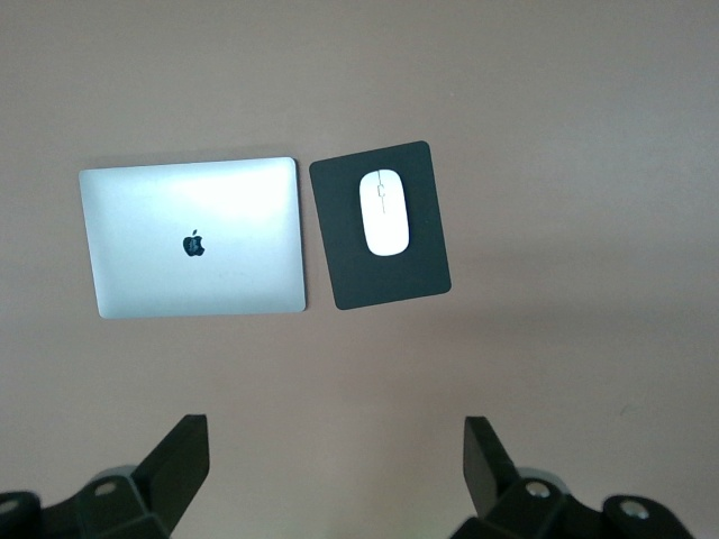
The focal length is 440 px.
est. length of the mouse located at (385, 224) (millimeters) ... 114
the mouse located at (385, 224)_width (millimeters) ... 59
the laptop located at (196, 238) size along longest axis (millimeters) ... 304
the laptop located at (196, 238) measured width (millimeters) ... 209
